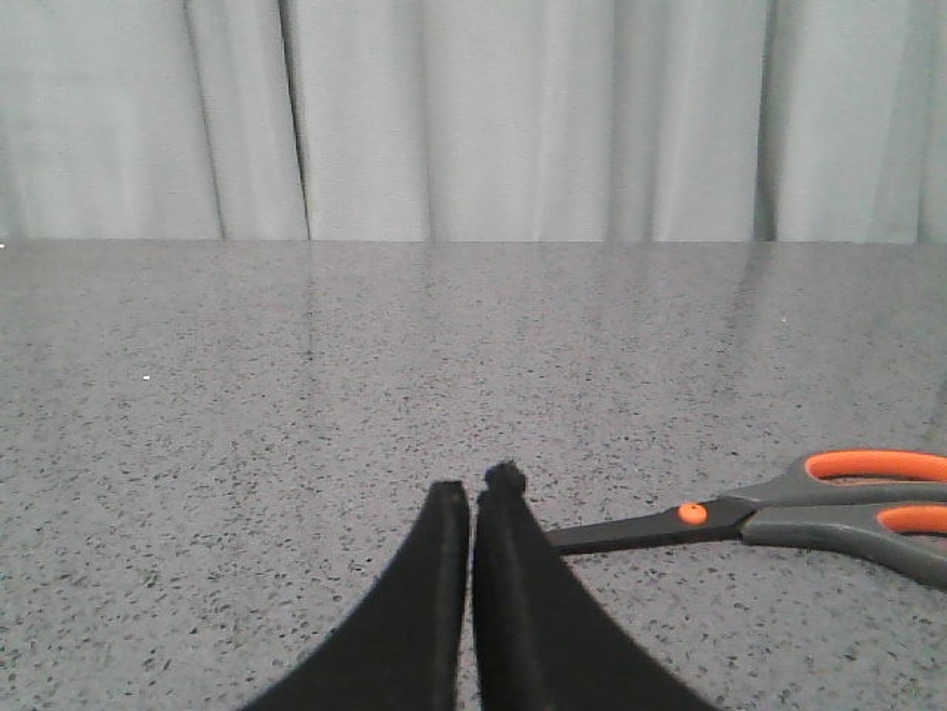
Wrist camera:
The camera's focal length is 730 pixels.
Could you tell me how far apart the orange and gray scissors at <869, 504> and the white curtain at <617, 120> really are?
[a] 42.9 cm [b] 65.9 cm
[a]

